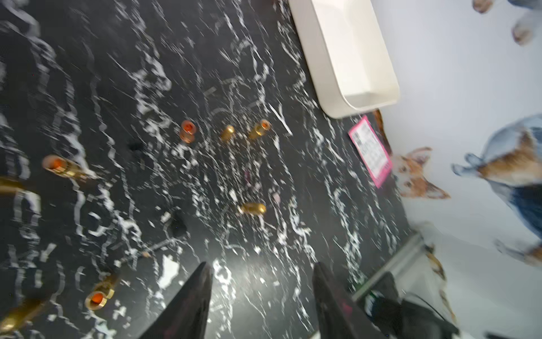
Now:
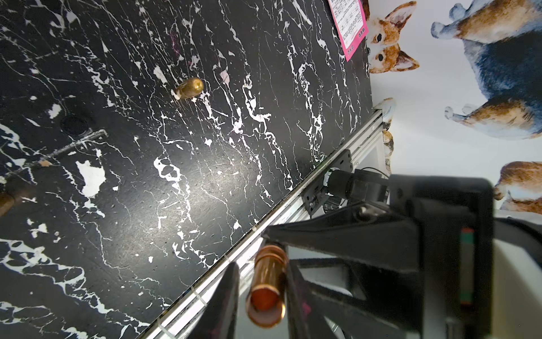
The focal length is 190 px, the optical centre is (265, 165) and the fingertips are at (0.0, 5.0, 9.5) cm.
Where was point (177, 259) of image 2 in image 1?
out of view
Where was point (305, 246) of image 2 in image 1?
out of view
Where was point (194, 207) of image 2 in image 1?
[236, 315]
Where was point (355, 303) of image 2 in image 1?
out of view
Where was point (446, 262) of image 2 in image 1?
out of view
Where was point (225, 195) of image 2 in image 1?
[264, 306]
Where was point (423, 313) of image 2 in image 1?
out of view
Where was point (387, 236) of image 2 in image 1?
out of view
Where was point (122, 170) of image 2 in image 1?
[190, 267]
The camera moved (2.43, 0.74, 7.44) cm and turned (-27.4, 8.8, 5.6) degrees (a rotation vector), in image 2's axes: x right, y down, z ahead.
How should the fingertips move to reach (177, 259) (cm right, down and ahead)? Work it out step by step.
Same point in image 1: out of view, so can't triangulate
Estimated depth: about 30.0 cm
Right of the camera: about -13.8 cm
Down from the camera: about 13.9 cm
Offset = (right, down, depth) - fingertips = (-13.8, 13.9, 30.0) - (0.0, 5.0, 9.5) = (-13.8, 8.9, 20.5) cm
Would closing now pinch that exact spot? no
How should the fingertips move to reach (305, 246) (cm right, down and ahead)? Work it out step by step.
Same point in image 1: out of view, so can't triangulate
Estimated depth: about 10.8 cm
Right of the camera: about 2.3 cm
Down from the camera: about 4.3 cm
Offset = (right, down, depth) - fingertips = (2.3, 4.3, 10.8) - (0.0, 5.0, 9.5) = (2.3, -0.7, 1.3) cm
Would closing now pinch that exact spot? maybe
